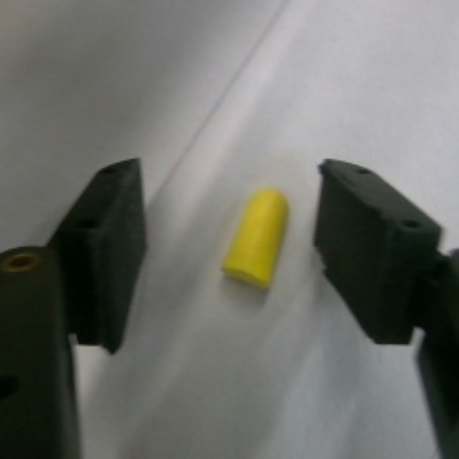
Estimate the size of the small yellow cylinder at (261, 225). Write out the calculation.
Actual span ~ 2.4 cm
Edge pixels: (244, 279), (274, 190)
Span in the image = sqrt((274 - 244)**2 + (279 - 190)**2) = 94 px
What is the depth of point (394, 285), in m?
0.075
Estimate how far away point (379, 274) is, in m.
0.075
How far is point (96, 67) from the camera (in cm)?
12.1
